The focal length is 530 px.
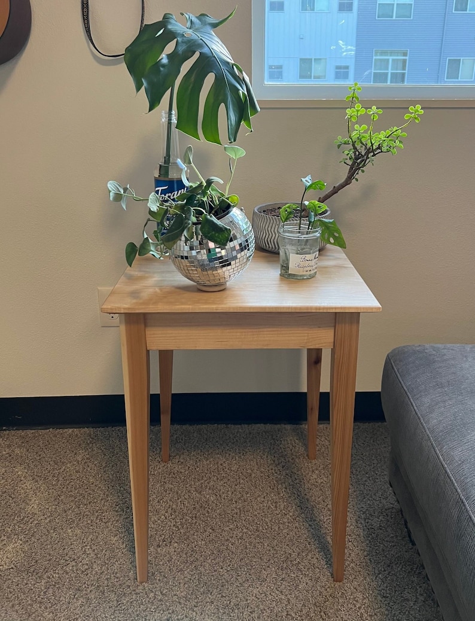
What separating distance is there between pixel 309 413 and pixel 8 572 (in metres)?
0.79

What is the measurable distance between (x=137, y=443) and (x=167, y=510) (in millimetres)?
341

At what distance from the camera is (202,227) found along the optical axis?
875 mm

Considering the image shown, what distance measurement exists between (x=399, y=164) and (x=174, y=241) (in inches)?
29.4

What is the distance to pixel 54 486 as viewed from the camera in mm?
1343

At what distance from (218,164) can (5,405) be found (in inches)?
37.1

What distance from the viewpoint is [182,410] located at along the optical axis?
1.58 m

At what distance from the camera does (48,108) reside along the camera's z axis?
1.27 m

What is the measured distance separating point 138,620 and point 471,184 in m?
1.27

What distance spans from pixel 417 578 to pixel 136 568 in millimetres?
580

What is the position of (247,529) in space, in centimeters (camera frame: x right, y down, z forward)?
(2, 50, 120)

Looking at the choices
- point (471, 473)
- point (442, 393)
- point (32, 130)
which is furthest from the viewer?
point (32, 130)

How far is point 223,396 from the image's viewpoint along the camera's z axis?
157 centimetres

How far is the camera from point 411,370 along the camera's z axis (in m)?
1.04

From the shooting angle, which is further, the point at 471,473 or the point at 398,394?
the point at 398,394

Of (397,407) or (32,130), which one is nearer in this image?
(397,407)

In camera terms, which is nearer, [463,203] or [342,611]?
[342,611]

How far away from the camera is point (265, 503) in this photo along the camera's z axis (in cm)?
128

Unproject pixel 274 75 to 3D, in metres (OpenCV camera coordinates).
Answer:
(0.09, -0.60, 1.34)

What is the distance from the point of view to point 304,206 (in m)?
1.12

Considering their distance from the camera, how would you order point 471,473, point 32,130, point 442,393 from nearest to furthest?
point 471,473 → point 442,393 → point 32,130

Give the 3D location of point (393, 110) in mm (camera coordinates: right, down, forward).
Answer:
(384, -492, 1299)

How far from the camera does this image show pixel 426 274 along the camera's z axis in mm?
1456
